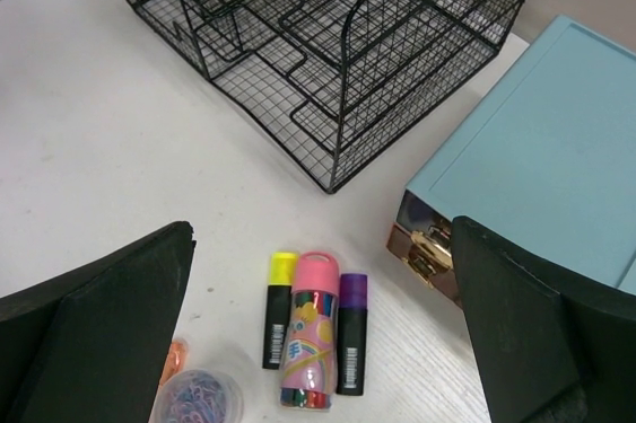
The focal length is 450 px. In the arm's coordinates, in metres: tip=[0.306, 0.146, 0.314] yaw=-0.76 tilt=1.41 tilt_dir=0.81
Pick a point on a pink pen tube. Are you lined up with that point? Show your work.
Pink pen tube: pixel (308, 331)
Spot straight below the gripper: (326, 353)
Error right in the picture ~ -0.014 m
Error up in the picture ~ 0.018 m
Picture right, in the arm's axes = (cos(yaw), sin(yaw)) = (cos(-0.76), sin(-0.76)) = (0.725, -0.689)
Picture up, in the arm's axes = (-sin(yaw), cos(yaw)) = (0.689, 0.725)
Move = error right * picture right + error up * picture up = -0.014 * (0.725, -0.689) + 0.018 * (0.689, 0.725) = (0.002, 0.023) m
Goal = tip + move = (0.306, 0.146) + (0.002, 0.023) = (0.308, 0.169) m
Length of the move = sqrt(0.002**2 + 0.023**2) = 0.023 m
Lined up (within 0.02 m)? 0.023 >= 0.02, so no
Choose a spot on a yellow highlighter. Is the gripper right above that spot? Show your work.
Yellow highlighter: pixel (279, 309)
Spot straight below the gripper: (326, 353)
Error right in the picture ~ -0.043 m
Error up in the picture ~ 0.042 m
Picture right, in the arm's axes = (cos(yaw), sin(yaw)) = (cos(-0.76), sin(-0.76)) = (0.725, -0.689)
Picture up, in the arm's axes = (-sin(yaw), cos(yaw)) = (0.689, 0.725)
Move = error right * picture right + error up * picture up = -0.043 * (0.725, -0.689) + 0.042 * (0.689, 0.725) = (-0.002, 0.060) m
Goal = tip + move = (0.306, 0.146) + (-0.002, 0.060) = (0.304, 0.206) m
Length of the move = sqrt((-0.002)**2 + 0.060**2) = 0.060 m
Lined up (within 0.02 m)? 0.060 >= 0.02, so no
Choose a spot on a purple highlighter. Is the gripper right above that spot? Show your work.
Purple highlighter: pixel (351, 331)
Spot straight below the gripper: (326, 353)
Error right in the picture ~ 0.023 m
Error up in the picture ~ 0.022 m
Picture right, in the arm's axes = (cos(yaw), sin(yaw)) = (cos(-0.76), sin(-0.76)) = (0.725, -0.689)
Picture up, in the arm's axes = (-sin(yaw), cos(yaw)) = (0.689, 0.725)
Move = error right * picture right + error up * picture up = 0.023 * (0.725, -0.689) + 0.022 * (0.689, 0.725) = (0.032, 0.000) m
Goal = tip + move = (0.306, 0.146) + (0.032, 0.000) = (0.338, 0.146) m
Length of the move = sqrt(0.032**2 + 0.000**2) = 0.032 m
Lined up (within 0.02 m)? 0.032 >= 0.02, so no
